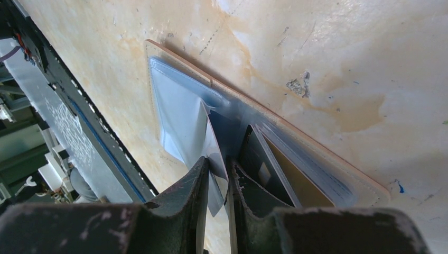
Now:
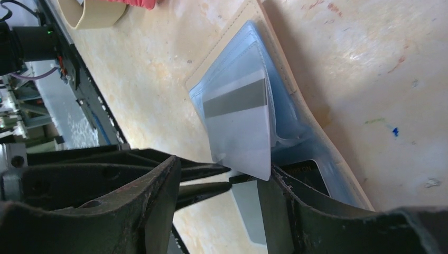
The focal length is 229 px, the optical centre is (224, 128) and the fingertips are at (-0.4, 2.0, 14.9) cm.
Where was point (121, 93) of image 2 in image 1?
[95, 76]
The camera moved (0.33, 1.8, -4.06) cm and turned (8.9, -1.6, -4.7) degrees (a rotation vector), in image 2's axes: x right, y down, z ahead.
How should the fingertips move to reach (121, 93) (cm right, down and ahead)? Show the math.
In image 1: (95, 76)
Lens distortion: small, but the point shifts too little to triangulate reliably
Estimated depth ~ 32.1 cm
Right of the camera = (x - centre x) * depth / focal length = (121 - 224) * 32.1 / 229 = -14.4 cm
Down from the camera = (y - centre y) * depth / focal length = (93 - 128) * 32.1 / 229 = -4.9 cm
Offset = (right, down, depth) - fingertips = (-14.4, -4.9, 32.1) - (-0.4, 2.0, 14.9) = (-14.0, -6.9, 17.2) cm
Would the fingertips close on that exact spot? no
